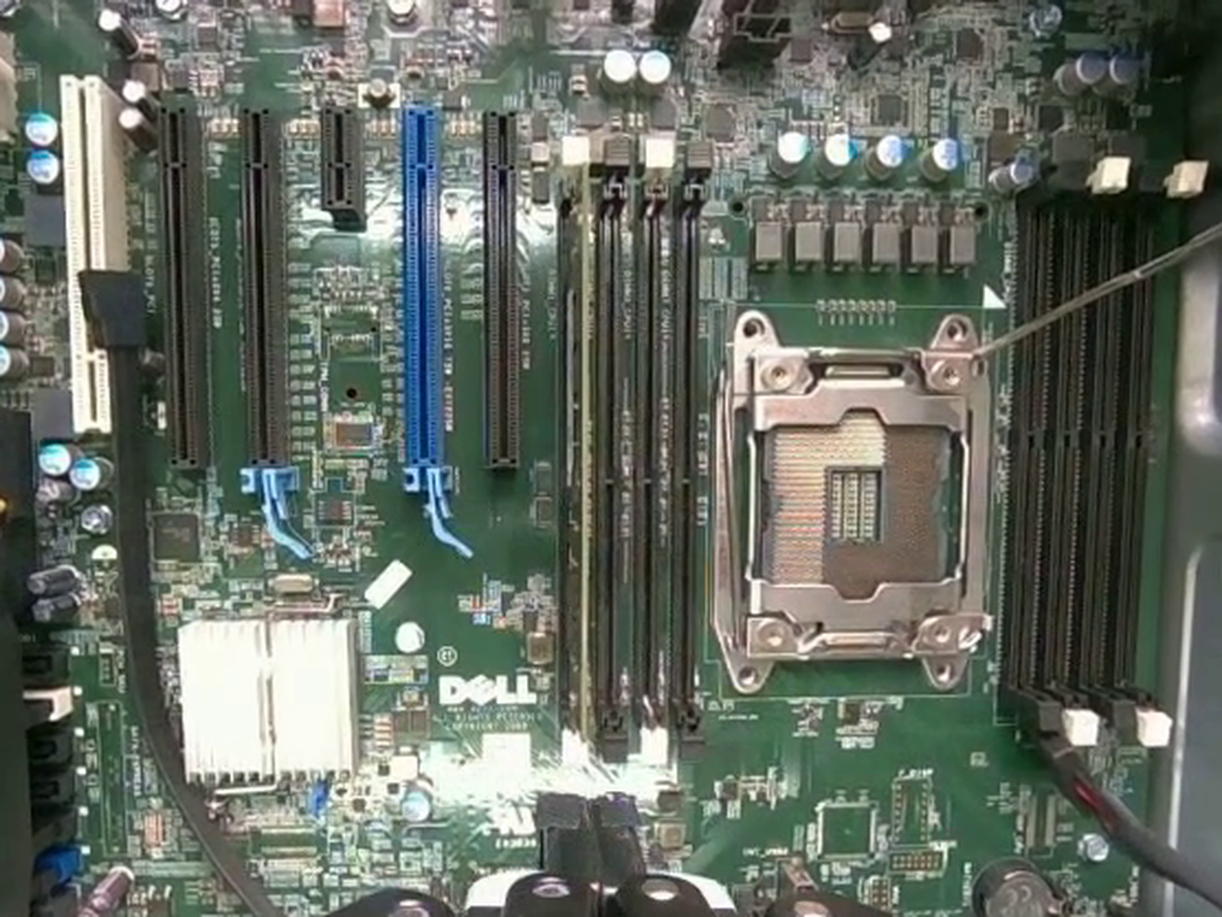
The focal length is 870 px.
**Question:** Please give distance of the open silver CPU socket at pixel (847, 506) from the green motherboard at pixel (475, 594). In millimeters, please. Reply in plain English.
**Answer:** Going straight from the open silver CPU socket at pixel (847, 506) to the green motherboard at pixel (475, 594) covers 104 mm.

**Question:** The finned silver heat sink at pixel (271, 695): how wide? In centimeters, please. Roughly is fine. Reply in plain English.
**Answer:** From the image, the width of the finned silver heat sink at pixel (271, 695) is estimated at 4 cm.

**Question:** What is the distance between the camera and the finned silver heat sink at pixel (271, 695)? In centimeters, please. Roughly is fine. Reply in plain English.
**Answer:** The finned silver heat sink at pixel (271, 695) appears at a camera distance of 23 cm.

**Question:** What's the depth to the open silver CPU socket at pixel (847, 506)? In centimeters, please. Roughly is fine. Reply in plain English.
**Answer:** From the viewpoint of this photo, the open silver CPU socket at pixel (847, 506) is 24 cm away.

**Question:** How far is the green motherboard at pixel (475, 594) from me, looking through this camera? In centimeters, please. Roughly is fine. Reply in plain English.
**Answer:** The green motherboard at pixel (475, 594) lies at roughly 24 cm from the camera.

